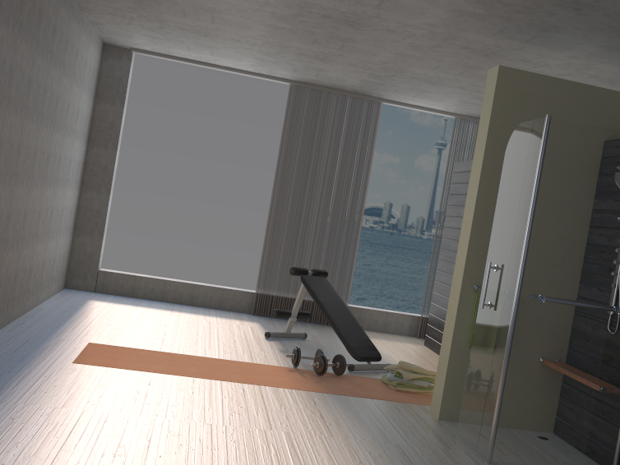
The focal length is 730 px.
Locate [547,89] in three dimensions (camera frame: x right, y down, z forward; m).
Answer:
(1.67, -1.00, 5.06)

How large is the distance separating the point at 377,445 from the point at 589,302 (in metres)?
1.52

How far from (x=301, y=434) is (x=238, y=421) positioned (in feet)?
1.24

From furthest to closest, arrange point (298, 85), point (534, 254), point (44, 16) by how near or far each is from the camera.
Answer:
point (298, 85) → point (44, 16) → point (534, 254)

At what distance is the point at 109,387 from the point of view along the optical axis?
4625 millimetres

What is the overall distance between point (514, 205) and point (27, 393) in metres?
3.07

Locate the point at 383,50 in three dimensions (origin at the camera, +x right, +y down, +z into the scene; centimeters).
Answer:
(63, -156, 624)

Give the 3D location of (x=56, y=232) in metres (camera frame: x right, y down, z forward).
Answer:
(-2.49, 0.00, 7.32)

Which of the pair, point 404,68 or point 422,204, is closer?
point 404,68

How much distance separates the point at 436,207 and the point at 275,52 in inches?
1240

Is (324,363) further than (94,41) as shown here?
No

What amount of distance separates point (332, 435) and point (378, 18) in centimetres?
296

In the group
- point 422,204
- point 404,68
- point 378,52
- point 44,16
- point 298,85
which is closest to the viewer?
point 44,16

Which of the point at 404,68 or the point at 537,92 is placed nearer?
the point at 537,92

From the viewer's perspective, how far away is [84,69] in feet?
24.2

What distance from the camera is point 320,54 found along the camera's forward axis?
6839 millimetres

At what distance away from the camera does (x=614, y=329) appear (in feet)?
14.1

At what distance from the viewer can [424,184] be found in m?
38.1

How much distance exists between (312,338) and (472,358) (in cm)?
314

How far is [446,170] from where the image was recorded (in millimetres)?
8781

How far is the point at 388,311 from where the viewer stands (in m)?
8.85

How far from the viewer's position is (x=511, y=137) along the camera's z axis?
4654 mm

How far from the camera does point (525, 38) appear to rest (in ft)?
16.8
